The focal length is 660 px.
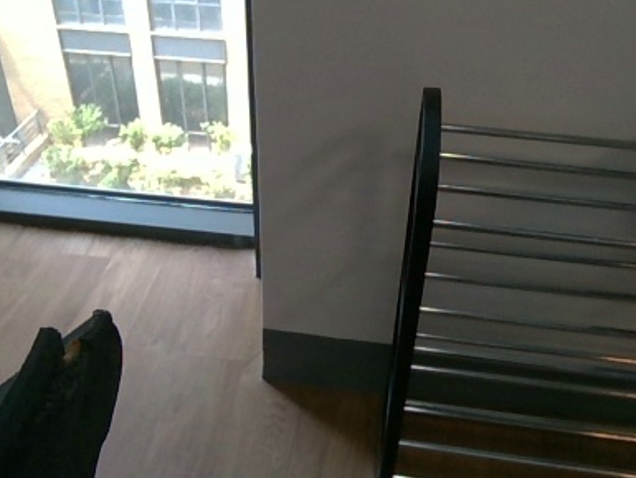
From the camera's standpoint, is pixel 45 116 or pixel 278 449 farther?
pixel 45 116

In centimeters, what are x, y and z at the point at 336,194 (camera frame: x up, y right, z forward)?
(4.8, 2.0, 70.8)

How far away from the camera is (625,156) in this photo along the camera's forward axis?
606 millimetres

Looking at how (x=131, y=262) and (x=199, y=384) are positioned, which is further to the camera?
(x=131, y=262)

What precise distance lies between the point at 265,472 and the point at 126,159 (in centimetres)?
71.4

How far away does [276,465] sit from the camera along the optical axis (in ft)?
2.911

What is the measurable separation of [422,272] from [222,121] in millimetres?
804

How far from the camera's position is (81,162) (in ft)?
4.407

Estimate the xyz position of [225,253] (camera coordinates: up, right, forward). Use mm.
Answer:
(-27, -176, 1262)

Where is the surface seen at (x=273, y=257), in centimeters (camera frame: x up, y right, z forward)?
(-2.0, -5.2, 77.2)

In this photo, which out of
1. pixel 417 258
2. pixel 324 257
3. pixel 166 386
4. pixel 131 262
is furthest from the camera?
pixel 131 262

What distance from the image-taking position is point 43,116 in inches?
51.01

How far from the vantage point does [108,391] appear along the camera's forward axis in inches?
3.75

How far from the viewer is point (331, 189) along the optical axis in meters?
0.705

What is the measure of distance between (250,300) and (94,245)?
1.163 feet

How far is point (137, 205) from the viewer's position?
4.371 ft

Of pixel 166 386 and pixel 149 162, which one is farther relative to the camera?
pixel 149 162

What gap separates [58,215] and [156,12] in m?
0.467

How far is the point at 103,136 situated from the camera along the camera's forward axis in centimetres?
129.6

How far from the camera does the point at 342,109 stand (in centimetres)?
64.4

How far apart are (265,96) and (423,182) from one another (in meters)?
0.235

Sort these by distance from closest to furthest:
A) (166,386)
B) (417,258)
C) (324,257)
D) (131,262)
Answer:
(417,258), (324,257), (166,386), (131,262)

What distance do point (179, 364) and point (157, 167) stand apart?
1.492ft
